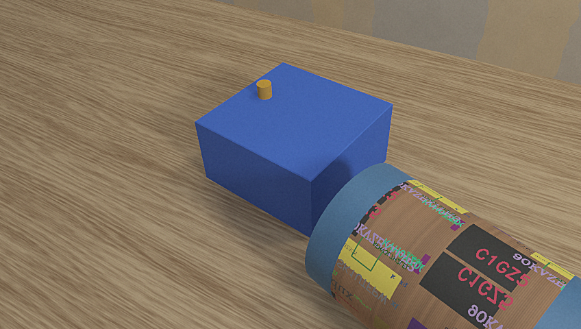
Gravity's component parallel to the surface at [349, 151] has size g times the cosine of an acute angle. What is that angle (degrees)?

About 0 deg

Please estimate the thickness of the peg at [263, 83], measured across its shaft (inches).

About 0.3 inches

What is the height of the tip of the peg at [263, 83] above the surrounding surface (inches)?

About 0.3 inches

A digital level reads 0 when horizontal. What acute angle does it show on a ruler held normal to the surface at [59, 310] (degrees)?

About 90 deg

